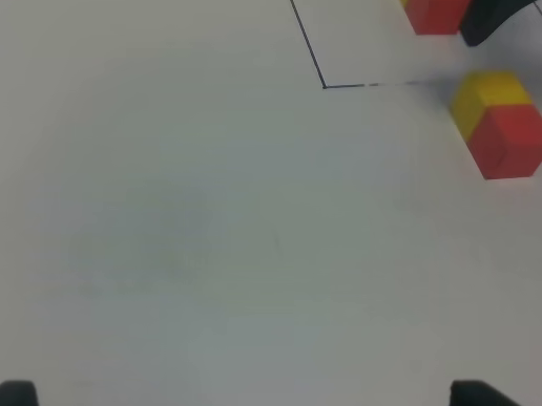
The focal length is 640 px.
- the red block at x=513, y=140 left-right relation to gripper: Right.
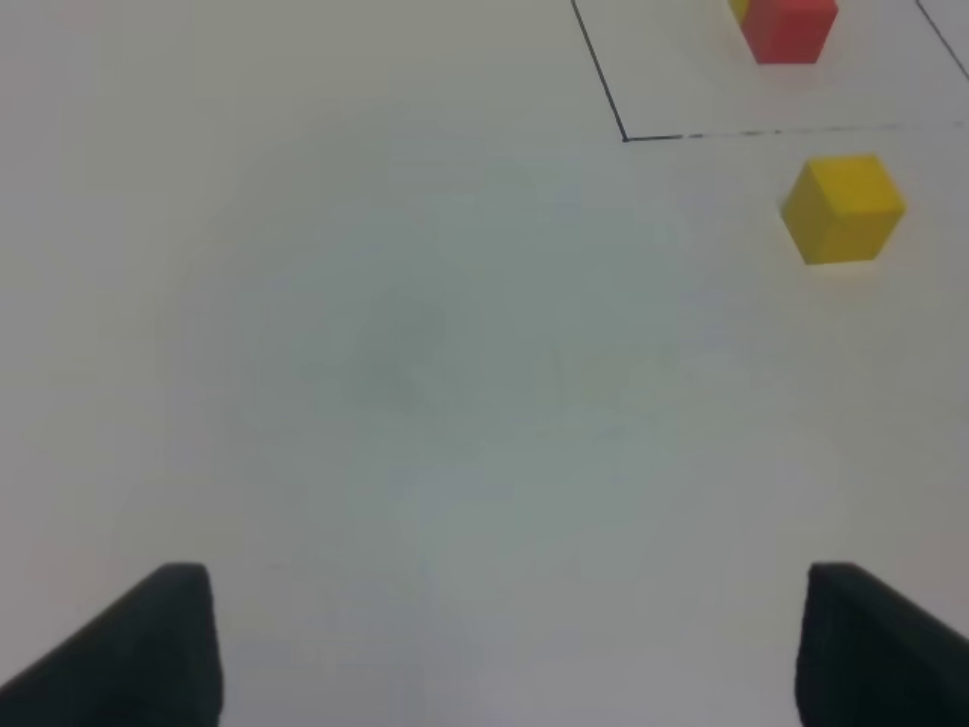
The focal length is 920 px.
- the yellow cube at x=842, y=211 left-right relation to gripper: Right.
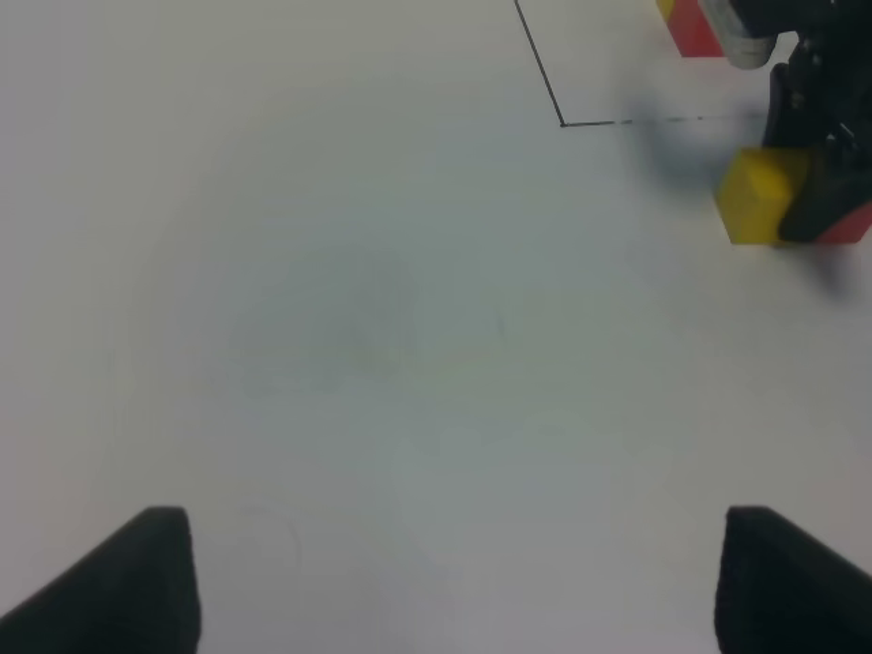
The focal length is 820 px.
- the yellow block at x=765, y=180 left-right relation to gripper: Right.
